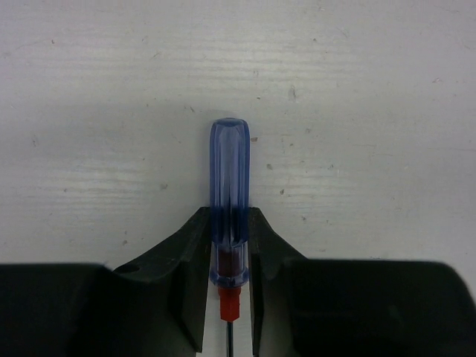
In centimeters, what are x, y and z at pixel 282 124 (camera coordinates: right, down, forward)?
(2.1, -2.9, 14.4)

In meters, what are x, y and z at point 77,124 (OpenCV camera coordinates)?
(-0.073, -0.026, 0.129)

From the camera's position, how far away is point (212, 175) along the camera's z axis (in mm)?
136

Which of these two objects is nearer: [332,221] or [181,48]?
[181,48]

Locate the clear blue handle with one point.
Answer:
(230, 186)

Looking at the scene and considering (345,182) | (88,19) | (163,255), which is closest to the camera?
(163,255)

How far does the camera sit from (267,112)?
0.141m

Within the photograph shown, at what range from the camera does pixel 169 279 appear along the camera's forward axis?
0.068 meters

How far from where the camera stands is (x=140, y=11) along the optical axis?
0.401ft

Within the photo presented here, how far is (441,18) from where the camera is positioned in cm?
14.3

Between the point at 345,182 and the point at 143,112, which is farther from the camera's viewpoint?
the point at 345,182

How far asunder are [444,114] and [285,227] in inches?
4.17

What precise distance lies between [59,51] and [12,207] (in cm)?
7.4

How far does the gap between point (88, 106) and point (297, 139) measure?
0.099m

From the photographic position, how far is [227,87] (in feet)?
0.444

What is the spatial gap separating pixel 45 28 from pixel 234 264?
5.19 inches

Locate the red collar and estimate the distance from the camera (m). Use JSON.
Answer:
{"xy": [230, 303], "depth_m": 0.148}

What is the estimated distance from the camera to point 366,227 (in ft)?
0.544

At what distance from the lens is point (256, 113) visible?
0.140 meters
